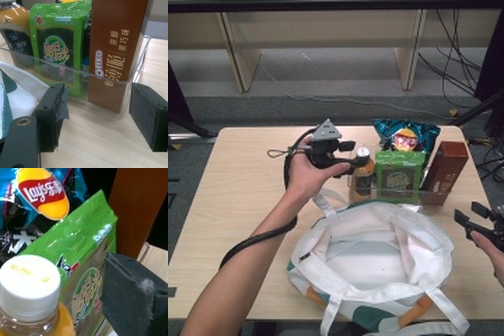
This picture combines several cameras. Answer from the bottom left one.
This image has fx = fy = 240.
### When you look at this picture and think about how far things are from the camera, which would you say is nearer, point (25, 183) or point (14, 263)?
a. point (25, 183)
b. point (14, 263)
b

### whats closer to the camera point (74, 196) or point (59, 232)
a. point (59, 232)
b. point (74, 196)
a

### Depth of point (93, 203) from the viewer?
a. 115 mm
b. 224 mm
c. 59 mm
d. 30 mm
b

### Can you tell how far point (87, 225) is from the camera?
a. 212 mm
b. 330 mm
a

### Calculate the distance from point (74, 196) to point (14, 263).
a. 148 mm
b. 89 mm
a

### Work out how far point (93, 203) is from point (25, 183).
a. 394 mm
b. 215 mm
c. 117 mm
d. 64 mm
d

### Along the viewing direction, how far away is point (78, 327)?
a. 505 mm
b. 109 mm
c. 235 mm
c

